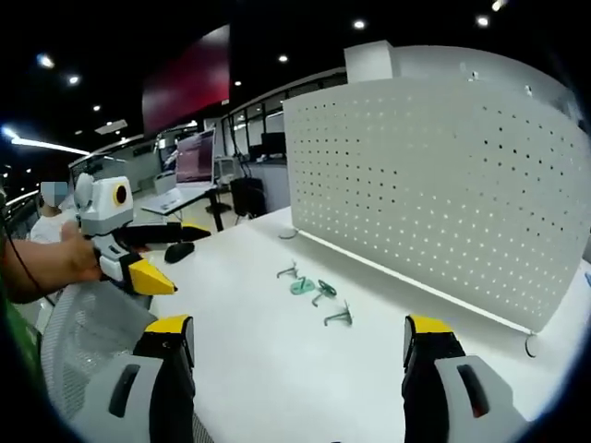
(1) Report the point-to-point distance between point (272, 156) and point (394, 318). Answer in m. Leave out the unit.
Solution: 2.960
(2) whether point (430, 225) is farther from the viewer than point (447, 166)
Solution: Yes
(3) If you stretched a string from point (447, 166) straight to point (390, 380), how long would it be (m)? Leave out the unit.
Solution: 0.310
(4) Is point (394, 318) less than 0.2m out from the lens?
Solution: No
